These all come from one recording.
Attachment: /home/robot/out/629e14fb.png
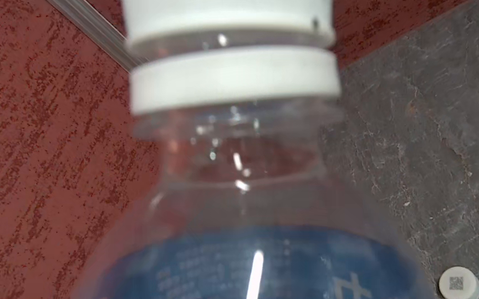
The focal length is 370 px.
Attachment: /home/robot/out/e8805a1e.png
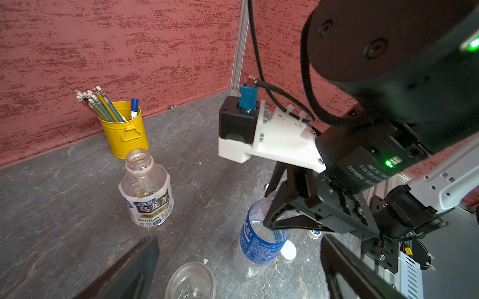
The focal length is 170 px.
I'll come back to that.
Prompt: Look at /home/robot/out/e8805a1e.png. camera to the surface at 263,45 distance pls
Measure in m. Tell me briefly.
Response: Approximately 0.768 m.

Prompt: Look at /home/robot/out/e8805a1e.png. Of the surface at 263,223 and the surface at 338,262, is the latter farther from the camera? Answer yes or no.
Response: no

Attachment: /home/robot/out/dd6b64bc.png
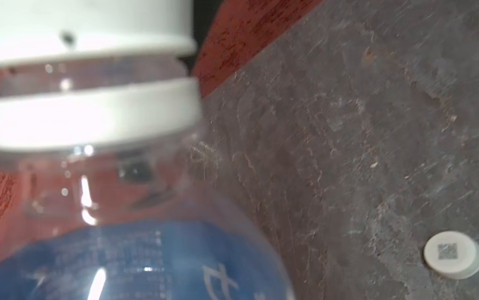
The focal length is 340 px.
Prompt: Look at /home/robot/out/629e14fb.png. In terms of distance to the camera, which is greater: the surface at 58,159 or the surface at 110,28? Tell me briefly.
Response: The farther one is the surface at 110,28.

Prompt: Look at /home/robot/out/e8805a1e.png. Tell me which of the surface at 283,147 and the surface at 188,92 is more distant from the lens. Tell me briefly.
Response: It would be the surface at 188,92.

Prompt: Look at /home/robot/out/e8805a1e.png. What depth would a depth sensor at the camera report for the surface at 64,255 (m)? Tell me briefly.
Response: 0.296 m or so.

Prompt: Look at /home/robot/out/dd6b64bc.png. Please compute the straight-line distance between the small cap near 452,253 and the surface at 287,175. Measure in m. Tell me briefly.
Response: Roughly 0.188 m.

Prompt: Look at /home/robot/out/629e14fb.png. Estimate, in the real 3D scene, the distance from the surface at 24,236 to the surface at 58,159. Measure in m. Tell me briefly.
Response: I'd say 0.128 m.

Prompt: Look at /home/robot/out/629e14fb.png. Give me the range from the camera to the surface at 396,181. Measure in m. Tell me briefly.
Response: Somewhere near 0.407 m.

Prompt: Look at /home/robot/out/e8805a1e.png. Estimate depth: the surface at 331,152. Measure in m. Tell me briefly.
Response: 0.142 m, roughly.

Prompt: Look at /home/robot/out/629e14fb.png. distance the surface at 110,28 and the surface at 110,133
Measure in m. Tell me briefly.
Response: It comes to 0.186 m.

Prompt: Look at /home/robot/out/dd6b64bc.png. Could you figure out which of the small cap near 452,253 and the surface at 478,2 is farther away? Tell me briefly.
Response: The farther one is the surface at 478,2.

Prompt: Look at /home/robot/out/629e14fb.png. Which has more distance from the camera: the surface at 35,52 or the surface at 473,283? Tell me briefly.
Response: the surface at 35,52

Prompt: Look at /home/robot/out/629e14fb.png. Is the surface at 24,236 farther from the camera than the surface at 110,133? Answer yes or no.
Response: no

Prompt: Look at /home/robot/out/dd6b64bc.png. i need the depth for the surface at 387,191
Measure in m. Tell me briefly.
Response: The camera is 0.348 m from the surface at 387,191.

